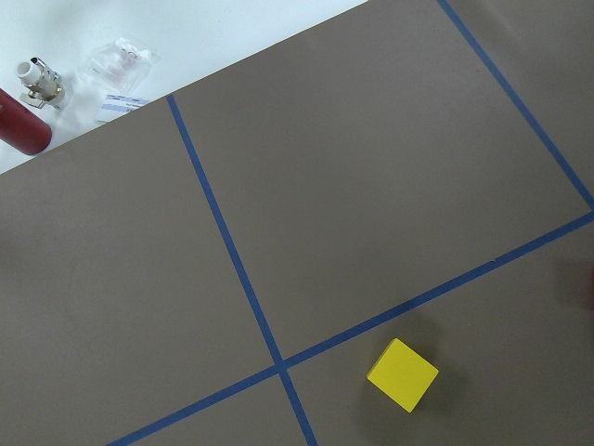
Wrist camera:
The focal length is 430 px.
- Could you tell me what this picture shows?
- It shows a brownish-grey surface divided by blue lines, with a yellow block near the bottom and a few items, including a red cylindrical object and a metal fitting, at the upper left.
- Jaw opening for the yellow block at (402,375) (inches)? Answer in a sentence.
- I'd put it at 2.1 in.
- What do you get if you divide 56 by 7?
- 8
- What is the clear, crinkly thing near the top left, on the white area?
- A small clear plastic bag
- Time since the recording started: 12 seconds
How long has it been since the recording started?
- 12 seconds
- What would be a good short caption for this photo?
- Yellow block on a blue-lined surface
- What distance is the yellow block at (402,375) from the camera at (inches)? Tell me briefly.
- Somewhere near 16.7 in.
